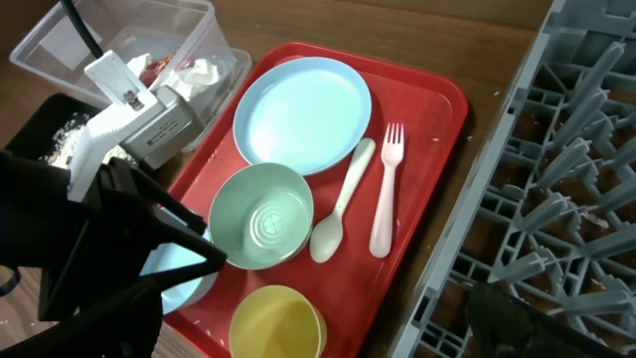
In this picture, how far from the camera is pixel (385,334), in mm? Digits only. 309
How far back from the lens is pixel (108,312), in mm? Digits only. 72
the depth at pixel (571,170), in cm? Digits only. 31
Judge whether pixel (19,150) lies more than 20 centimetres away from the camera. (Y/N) Y
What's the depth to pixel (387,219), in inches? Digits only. 14
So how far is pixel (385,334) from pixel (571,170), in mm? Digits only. 240
